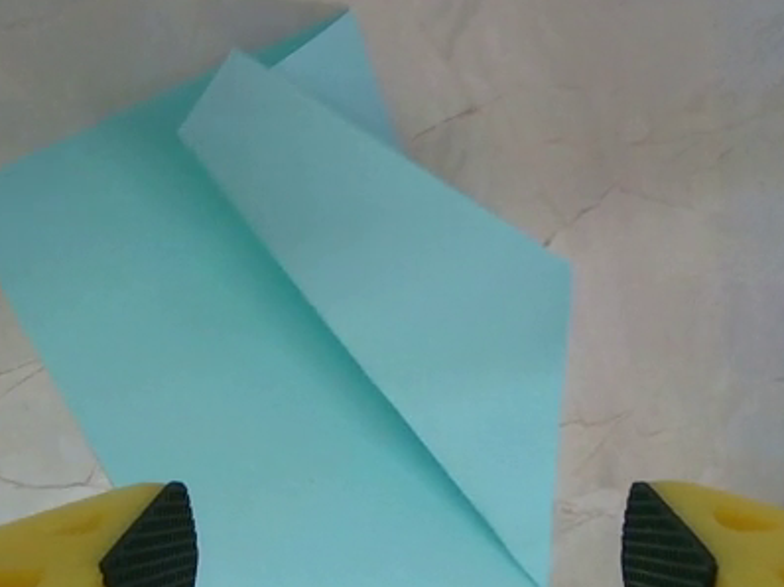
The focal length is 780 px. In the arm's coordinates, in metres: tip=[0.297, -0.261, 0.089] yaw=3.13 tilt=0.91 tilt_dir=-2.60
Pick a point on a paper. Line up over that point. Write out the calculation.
Paper: pixel (274, 320)
Going straight down, the gripper lands at: (115, 416)
Offset right in the picture ~ 0.035 m
Offset up in the picture ~ 0.014 m
Picture right, in the arm's axes = (cos(yaw), sin(yaw)) = (cos(3.13), sin(3.13)) = (-1.000, 0.012)
Picture up, in the arm's axes = (-sin(yaw), cos(yaw)) = (-0.012, -1.000)
Move = offset right * picture right + offset up * picture up = 0.035 * (-1.000, 0.012) + 0.014 * (-0.012, -1.000) = (-0.035, -0.014) m
New position = tip + move = (0.297, -0.261) + (-0.035, -0.014) = (0.262, -0.275) m
Distance to move = sqrt((-0.035)**2 + (-0.014)**2) = 0.038 m
Already lined up (within 0.02 m)? 0.038 >= 0.02, so no
